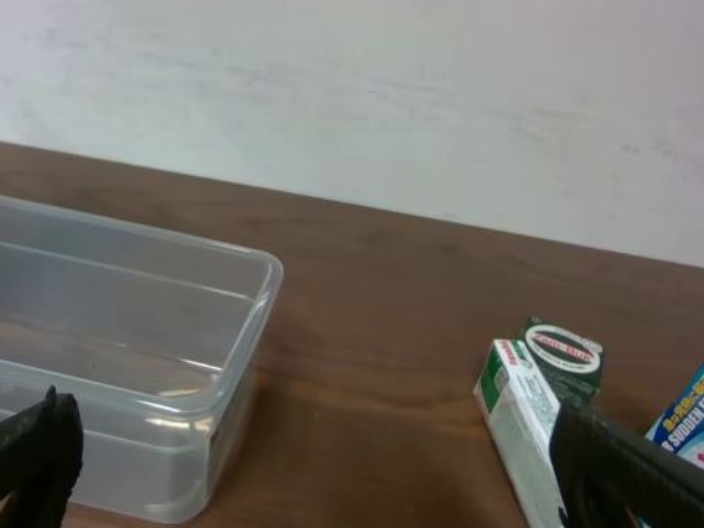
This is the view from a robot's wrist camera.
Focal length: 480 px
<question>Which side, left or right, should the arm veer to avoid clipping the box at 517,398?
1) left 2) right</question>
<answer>1) left</answer>
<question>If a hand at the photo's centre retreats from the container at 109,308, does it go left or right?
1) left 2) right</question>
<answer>2) right</answer>
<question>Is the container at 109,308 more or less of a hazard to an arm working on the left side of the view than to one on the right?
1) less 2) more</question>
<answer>2) more</answer>
